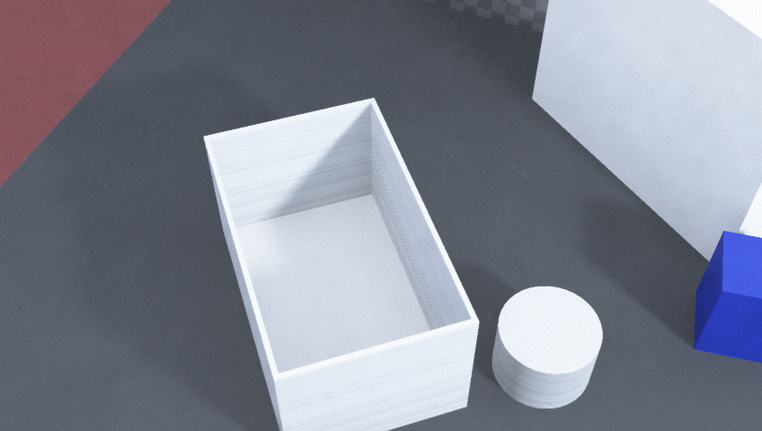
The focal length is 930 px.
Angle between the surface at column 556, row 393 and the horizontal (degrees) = 90
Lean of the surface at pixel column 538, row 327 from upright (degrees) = 90
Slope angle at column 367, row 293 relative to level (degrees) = 0
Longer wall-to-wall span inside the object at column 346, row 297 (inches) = 6
